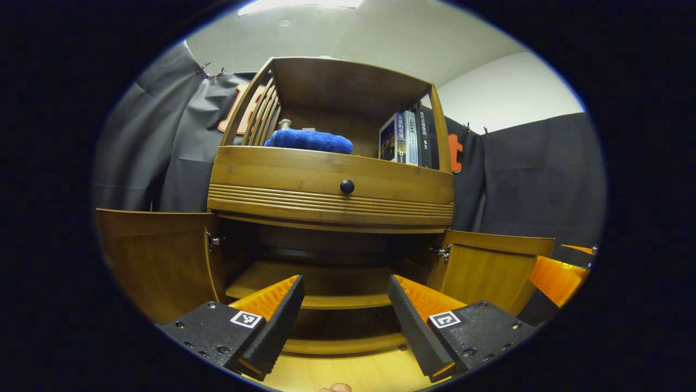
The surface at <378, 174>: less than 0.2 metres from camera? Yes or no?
no
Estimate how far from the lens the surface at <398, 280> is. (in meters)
~0.129 metres
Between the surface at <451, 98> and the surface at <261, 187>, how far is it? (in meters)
~1.884 metres
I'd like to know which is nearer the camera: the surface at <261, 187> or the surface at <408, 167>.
the surface at <261, 187>
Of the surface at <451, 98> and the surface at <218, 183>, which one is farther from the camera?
the surface at <451, 98>
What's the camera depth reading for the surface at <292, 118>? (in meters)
~0.667 metres
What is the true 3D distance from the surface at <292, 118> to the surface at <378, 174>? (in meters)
~0.573 metres
